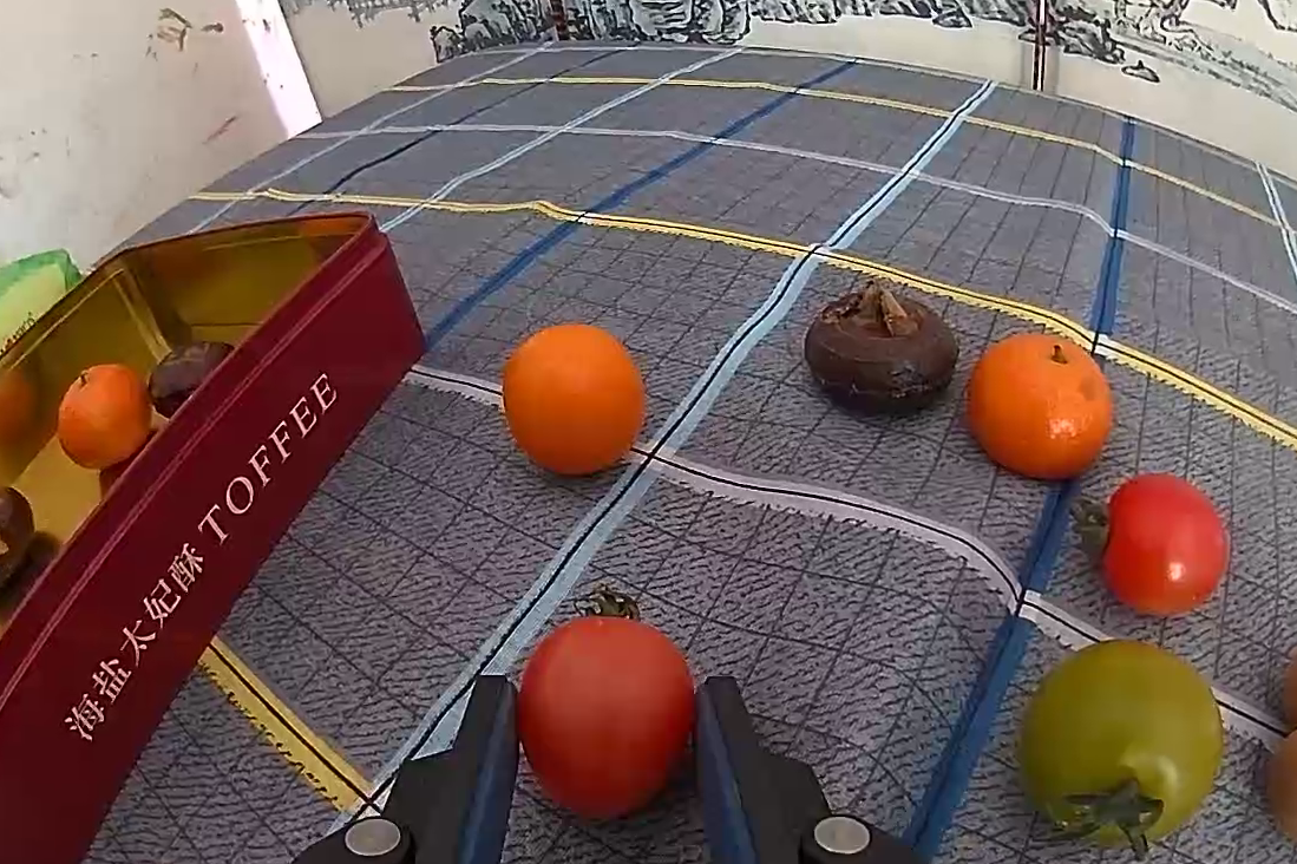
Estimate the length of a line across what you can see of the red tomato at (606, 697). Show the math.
Physical size ≈ 3.4 cm
Endpoints: (606, 616), (606, 818)
Apparent size = 818 − 616 = 202 px
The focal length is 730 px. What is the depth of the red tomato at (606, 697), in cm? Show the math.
Depth = focal length × physical size / apparent size = 730 × 3.4 / 202 = 12.3 cm
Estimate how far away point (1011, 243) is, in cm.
23.6
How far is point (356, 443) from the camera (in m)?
0.215
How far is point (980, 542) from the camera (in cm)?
14.5
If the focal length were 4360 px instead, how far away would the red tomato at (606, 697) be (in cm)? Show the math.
Depth = focal length × physical size / apparent size = 4360 × 3.4 / 202 = 73.4 cm
